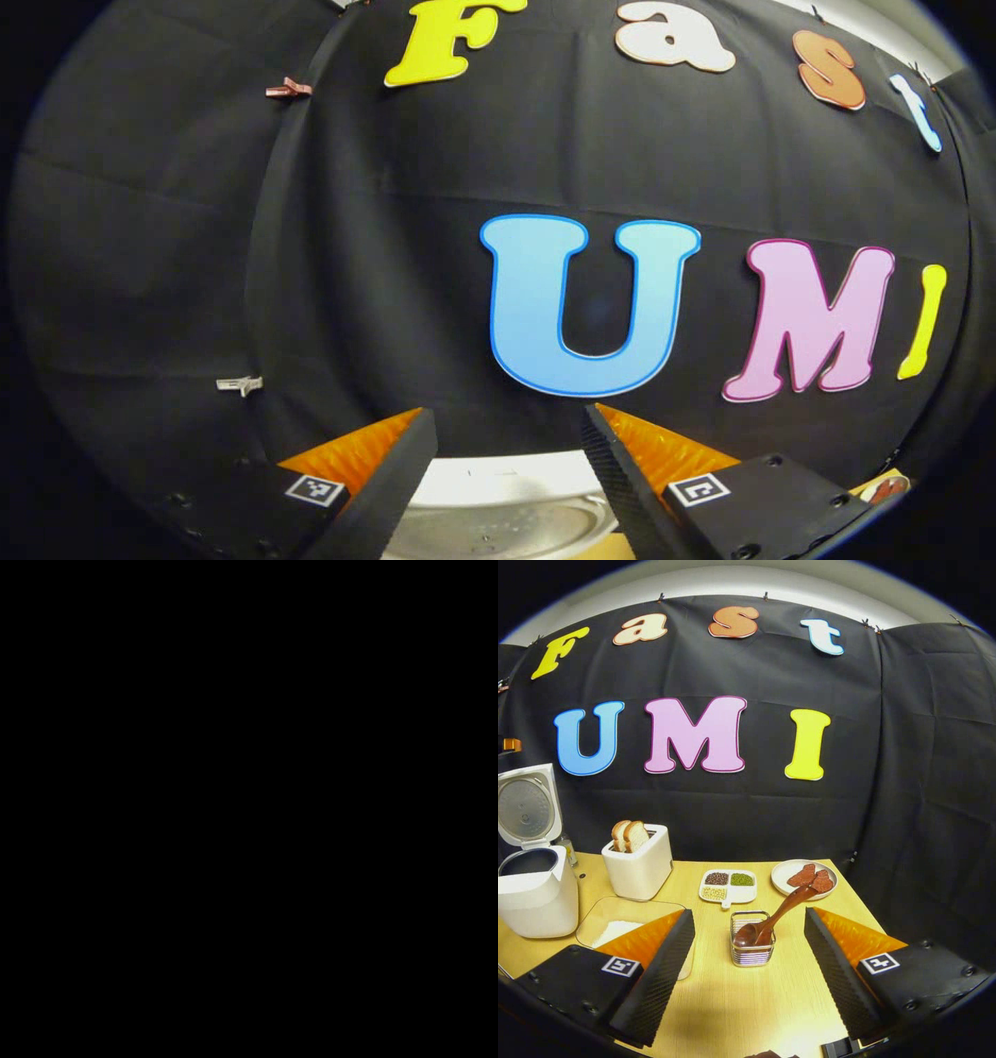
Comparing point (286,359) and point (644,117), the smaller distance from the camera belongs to point (644,117).
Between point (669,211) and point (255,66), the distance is 90.1 centimeters.
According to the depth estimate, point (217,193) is 47.3 centimeters from the camera.
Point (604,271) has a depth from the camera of 48.8 centimeters.
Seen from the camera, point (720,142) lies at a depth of 42.1 centimeters.
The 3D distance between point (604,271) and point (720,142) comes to 31.8 centimeters.
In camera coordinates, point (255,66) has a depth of 45.3 centimeters.
